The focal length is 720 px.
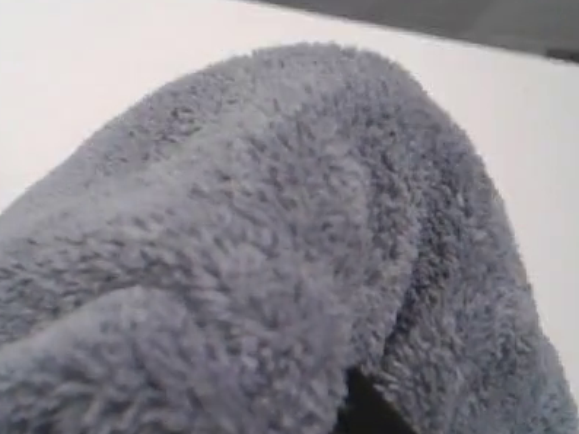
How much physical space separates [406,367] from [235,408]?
55 millimetres

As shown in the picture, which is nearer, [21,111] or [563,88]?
[21,111]

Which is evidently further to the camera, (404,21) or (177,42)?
(404,21)

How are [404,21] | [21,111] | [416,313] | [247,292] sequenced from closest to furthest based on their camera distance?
[247,292]
[416,313]
[21,111]
[404,21]

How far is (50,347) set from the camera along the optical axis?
0.259 ft

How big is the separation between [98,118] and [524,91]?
0.200 meters

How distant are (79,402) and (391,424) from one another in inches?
1.48

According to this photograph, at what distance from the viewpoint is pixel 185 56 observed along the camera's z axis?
0.329 m

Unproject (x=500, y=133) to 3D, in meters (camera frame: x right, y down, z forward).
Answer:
(0.098, -0.039, 0.340)

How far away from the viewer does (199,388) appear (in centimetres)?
7.9

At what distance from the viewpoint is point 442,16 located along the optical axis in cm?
95.7

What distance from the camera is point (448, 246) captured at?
0.136 meters

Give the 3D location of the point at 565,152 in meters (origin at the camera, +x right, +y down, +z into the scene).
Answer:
(0.127, -0.030, 0.341)

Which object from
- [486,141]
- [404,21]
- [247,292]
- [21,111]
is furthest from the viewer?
[404,21]

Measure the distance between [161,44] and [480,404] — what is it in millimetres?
242

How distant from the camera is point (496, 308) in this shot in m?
0.143

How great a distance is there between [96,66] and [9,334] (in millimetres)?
250

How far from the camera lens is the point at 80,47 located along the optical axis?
12.69 inches

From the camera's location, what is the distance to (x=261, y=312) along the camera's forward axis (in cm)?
8.8

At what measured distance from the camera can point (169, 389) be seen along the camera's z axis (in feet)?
0.255

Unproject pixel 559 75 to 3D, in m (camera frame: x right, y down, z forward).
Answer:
(0.131, -0.069, 0.360)

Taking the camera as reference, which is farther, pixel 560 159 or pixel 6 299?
pixel 560 159
